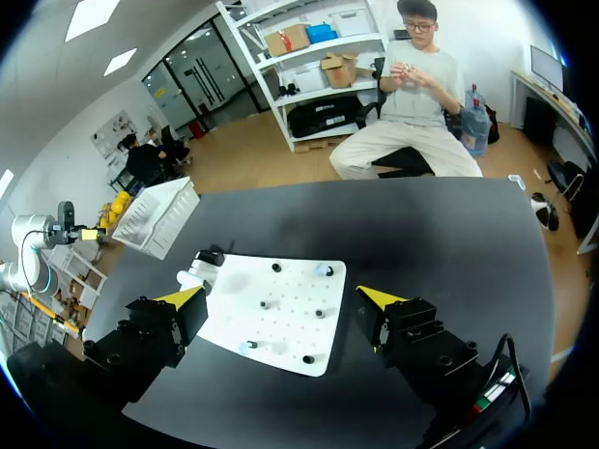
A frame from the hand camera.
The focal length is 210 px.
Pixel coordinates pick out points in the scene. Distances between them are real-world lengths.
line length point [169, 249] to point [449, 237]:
0.60 m.
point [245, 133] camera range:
2.99 m.
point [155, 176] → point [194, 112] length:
2.51 m.
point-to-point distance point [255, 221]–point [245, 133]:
3.07 m.
